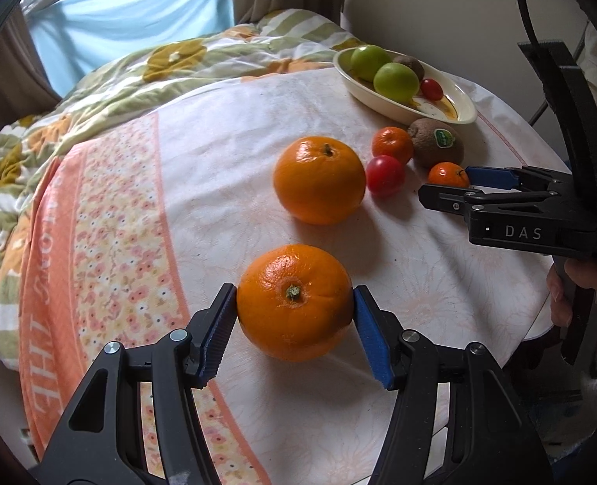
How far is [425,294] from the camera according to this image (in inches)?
5.86

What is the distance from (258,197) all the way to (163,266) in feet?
0.286

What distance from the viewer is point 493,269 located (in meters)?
0.157

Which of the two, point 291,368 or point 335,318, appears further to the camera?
point 291,368

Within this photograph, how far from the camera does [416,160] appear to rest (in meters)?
0.193

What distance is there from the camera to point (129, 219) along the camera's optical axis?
6.49 inches

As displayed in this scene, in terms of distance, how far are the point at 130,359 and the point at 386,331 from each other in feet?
0.306

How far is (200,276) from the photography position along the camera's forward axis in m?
0.150

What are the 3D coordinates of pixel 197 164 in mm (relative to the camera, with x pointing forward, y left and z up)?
(190, 89, 67)

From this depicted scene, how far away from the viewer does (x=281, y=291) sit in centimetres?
9.7

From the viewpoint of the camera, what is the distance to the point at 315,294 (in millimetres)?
97

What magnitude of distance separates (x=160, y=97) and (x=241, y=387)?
73.9cm

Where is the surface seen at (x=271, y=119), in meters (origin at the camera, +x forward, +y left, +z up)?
(0.218, 0.027, 0.123)

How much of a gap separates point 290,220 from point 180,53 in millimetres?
866

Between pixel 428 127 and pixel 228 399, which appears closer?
pixel 228 399

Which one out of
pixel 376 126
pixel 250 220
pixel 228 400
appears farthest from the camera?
pixel 376 126

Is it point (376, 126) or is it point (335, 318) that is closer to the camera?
point (335, 318)

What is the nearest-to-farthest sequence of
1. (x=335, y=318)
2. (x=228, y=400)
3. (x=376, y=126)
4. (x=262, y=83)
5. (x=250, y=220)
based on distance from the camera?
(x=335, y=318)
(x=228, y=400)
(x=250, y=220)
(x=376, y=126)
(x=262, y=83)

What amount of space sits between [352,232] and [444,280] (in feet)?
0.261

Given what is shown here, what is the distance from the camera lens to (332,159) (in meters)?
0.132

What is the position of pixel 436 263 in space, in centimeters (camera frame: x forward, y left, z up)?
(15.9, -10.3, -1.7)

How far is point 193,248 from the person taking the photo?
0.157 m

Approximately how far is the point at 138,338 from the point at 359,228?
0.575 feet
